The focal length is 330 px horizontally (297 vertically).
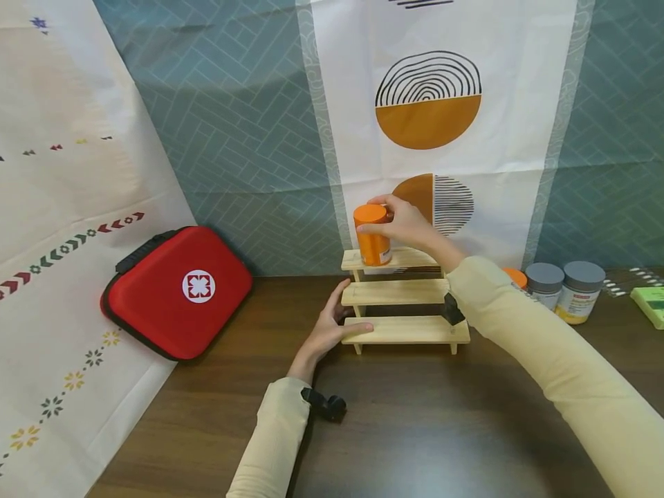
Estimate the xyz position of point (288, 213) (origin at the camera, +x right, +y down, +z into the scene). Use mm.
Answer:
(-81, -72, 612)

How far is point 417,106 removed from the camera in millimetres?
474

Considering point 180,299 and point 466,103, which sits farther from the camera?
point 180,299

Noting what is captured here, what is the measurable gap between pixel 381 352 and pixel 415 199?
0.989 ft

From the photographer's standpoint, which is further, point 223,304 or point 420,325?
point 223,304

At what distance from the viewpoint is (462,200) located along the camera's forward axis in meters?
0.560

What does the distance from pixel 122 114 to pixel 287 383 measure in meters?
0.490

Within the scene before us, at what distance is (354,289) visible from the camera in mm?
565

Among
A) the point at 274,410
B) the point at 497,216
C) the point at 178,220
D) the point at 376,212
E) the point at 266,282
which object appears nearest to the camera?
the point at 274,410

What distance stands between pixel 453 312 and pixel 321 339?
0.216 meters

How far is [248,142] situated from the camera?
1.710 feet

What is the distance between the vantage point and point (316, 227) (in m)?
0.626

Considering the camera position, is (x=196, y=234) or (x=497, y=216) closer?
(x=497, y=216)

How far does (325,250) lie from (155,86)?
1.307 ft

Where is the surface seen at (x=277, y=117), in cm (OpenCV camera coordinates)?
(-7.9, -21.5, 48.8)

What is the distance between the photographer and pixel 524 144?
48.2 centimetres

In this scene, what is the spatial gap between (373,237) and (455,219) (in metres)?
0.198

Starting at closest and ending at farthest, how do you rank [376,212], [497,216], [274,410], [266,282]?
[274,410] < [376,212] < [497,216] < [266,282]

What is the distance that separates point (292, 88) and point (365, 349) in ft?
1.507

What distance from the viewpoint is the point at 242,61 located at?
1.462 feet

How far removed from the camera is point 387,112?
48.3 centimetres

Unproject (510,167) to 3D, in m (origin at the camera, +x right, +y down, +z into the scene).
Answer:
(0.287, -0.145, 0.507)

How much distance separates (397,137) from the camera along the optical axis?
50.6 cm
